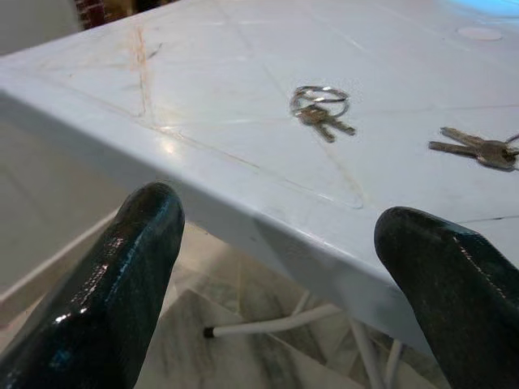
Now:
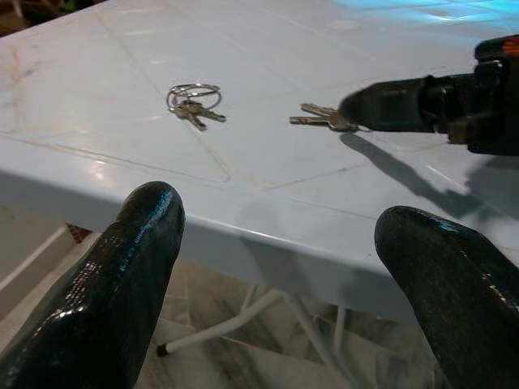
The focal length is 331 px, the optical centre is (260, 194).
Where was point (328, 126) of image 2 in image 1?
[475, 159]
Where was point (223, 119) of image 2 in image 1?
[352, 132]
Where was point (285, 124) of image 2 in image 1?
[422, 148]
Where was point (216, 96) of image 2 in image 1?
[344, 104]
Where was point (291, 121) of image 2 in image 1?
[431, 146]
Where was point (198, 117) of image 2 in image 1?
[324, 126]
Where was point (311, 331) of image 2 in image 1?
[367, 355]
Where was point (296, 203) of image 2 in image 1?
hidden
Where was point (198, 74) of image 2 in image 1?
[322, 75]
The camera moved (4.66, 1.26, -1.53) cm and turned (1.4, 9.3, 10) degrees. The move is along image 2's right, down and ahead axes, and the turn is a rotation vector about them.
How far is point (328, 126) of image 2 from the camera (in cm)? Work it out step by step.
In image 1: (475, 159)
Lens distortion: small
With the camera's turn undone = (475, 159) rotated by (-1.4, -9.3, -10) degrees = (397, 140)
Parallax in x = 397 − 328 = 69 px
Pixels from centre = 397 − 260 = 137 px
Depth = (focal length × move right − pixels from centre × move ahead) ÷ parallax = (331 × 4.66 − 137 × (-1.53)) ÷ 69 = (1542.46 − (-209.61)) ÷ 69 = 1752.07 ÷ 69 = 25.4 cm
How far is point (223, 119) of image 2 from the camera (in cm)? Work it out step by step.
In image 1: (352, 132)
Lens distortion: small
With the camera's turn undone = (352, 132) rotated by (-1.4, -9.3, -10) degrees = (285, 132)
Parallax in x = 285 − 223 = 62 px
Pixels from centre = 285 − 260 = 25 px
Depth = (focal length × move right − pixels from centre × move ahead) ÷ parallax = (331 × 4.66 − 25 × (-1.53)) ÷ 62 = (1542.46 − (-38.25)) ÷ 62 = 1580.71 ÷ 62 = 25.5 cm
